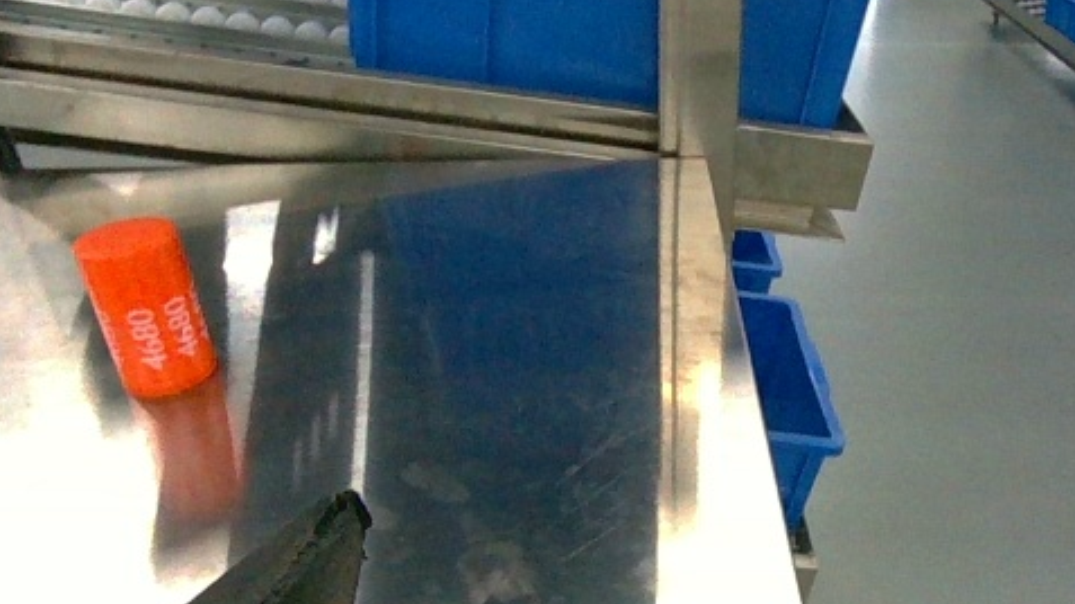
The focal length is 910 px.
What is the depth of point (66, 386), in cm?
48.3
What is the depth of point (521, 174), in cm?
74.0
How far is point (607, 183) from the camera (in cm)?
72.6
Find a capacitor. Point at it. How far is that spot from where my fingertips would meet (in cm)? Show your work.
Where the fingertips would meet: pixel (717, 517), depth ≈ 10.1 cm
Capacitor: pixel (147, 307), depth ≈ 45.0 cm
Forward = object depth − fingertip depth = 45.0 − 10.1 = 34.9 cm
Right of the fingertips ≈ -25.3 cm
Down from the fingertips ≈ -2.5 cm
Total distance = √(forward² + right² + down²) = √(34.9² + (-25.3)² + (-2.5)²) = 43.2 cm
